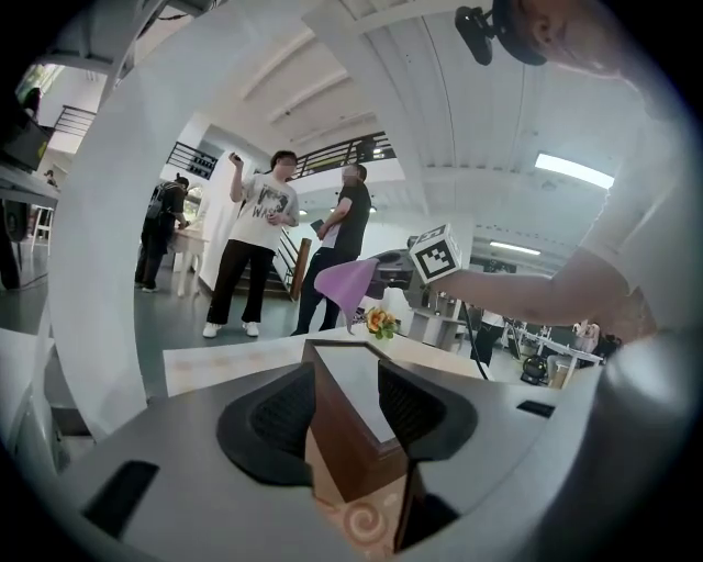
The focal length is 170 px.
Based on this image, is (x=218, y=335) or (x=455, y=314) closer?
(x=218, y=335)

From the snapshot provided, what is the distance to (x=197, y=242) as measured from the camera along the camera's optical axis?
66.31 inches

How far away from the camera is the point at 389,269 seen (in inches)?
11.85

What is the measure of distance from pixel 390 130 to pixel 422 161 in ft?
2.876

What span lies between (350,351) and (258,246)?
4.141ft

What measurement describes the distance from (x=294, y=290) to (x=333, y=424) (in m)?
3.121

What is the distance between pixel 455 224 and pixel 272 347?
3683mm

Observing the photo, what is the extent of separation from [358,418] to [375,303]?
3189 millimetres

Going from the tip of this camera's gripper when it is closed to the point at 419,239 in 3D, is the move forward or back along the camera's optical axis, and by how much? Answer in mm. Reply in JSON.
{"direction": "forward", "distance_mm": 165}

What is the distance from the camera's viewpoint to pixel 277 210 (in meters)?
1.238

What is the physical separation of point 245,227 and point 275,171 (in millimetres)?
578

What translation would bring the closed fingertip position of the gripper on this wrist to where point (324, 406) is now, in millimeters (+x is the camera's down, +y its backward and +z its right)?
(89, -51, -34)

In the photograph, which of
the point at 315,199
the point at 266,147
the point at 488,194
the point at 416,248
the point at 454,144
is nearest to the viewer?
the point at 416,248

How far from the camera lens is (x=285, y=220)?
4.275 feet

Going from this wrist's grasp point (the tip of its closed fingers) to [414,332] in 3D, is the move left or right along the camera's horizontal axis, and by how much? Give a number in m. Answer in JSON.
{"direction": "right", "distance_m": 1.039}

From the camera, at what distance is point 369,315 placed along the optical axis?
0.454 m

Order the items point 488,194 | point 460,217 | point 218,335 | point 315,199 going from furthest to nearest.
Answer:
1. point 315,199
2. point 460,217
3. point 488,194
4. point 218,335

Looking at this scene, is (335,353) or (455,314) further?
(455,314)

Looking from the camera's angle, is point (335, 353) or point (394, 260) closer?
point (335, 353)

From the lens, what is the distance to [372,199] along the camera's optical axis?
3.469 metres

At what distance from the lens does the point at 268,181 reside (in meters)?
1.169

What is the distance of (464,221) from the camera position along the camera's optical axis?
2816 mm

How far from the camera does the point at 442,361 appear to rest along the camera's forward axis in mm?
517

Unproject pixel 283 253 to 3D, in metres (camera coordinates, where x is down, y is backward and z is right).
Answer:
(-0.634, -3.528, -1.419)

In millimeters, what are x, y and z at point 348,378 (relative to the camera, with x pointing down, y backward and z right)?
(121, -191, 1)

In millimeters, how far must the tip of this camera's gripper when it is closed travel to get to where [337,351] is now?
169

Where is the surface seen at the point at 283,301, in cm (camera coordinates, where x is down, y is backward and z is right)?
(36.4, -291.4, -116.8)
